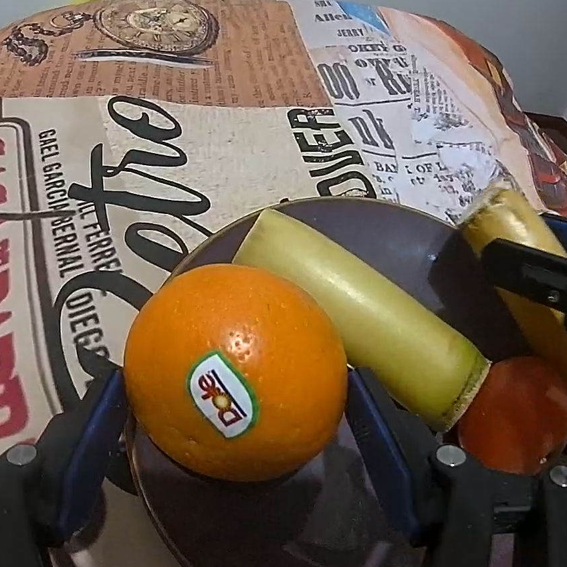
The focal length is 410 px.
1. If I drag the red-orange round fruit seen at (514, 414) straight away from the large orange seen at (233, 371), which way does it move in the image, left or right? Format: JSON
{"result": "right"}
2. If this photo were cropped to just its left half, would most of the printed cloth seen at (170, 118) survive the crop? Format: JSON
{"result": "yes"}
